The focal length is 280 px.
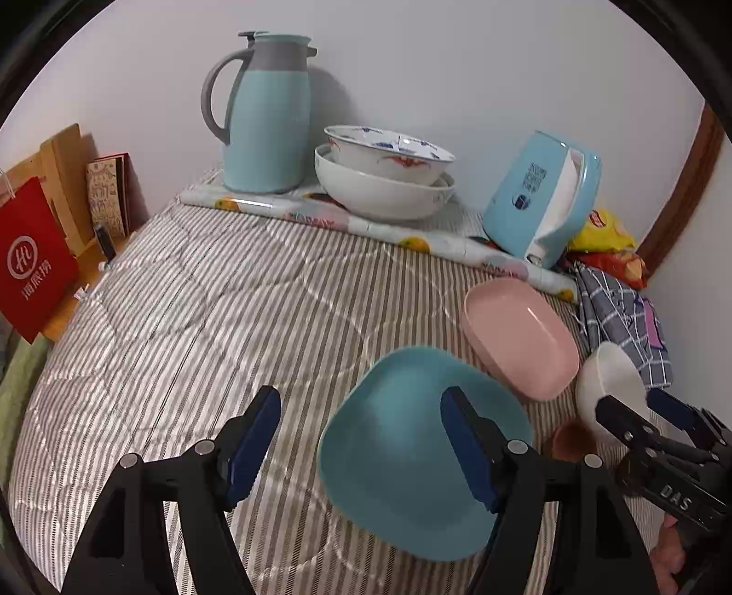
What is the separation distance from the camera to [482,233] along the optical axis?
1.413 feet

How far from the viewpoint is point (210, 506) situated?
0.046 m

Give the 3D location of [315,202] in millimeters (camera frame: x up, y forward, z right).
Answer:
(127, 360, -66)

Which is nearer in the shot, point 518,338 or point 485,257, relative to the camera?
point 518,338

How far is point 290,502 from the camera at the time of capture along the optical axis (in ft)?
0.480

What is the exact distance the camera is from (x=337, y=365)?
22.6cm

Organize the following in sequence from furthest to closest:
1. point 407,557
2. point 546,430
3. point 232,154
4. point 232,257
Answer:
point 232,154, point 232,257, point 546,430, point 407,557

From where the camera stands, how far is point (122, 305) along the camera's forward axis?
0.212 metres

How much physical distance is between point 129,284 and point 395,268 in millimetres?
307

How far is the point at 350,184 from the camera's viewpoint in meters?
0.300

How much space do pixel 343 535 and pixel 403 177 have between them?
0.342m

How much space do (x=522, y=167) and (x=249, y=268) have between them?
0.389m

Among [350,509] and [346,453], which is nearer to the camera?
[350,509]

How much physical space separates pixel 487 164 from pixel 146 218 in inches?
30.99

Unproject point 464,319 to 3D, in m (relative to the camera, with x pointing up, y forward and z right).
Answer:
(-0.021, 0.267, 0.098)

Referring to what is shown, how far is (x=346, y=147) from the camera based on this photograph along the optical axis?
0.973 feet

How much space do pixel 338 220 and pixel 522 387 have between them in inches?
10.89

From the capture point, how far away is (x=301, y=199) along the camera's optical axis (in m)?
0.360

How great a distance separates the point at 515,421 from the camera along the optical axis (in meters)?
0.182

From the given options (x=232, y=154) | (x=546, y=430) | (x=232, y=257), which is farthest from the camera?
(x=232, y=154)

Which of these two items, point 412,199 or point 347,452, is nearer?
point 347,452

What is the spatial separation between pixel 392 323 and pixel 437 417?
0.100 meters

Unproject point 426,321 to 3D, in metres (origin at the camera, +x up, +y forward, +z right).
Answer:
(-0.024, 0.276, 0.060)
